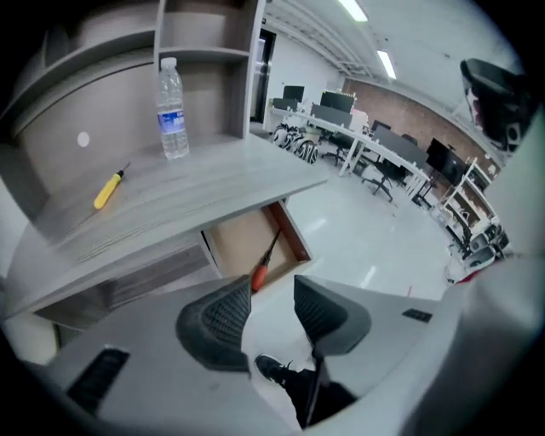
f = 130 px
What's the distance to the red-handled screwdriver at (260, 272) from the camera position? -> approximately 0.27 meters
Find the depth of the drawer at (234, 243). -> approximately 0.30 meters
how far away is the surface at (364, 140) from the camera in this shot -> approximately 1.52 meters
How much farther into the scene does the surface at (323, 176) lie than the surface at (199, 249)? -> approximately 0.07 meters
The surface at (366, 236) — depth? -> approximately 1.28 meters
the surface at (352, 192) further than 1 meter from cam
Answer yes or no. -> yes
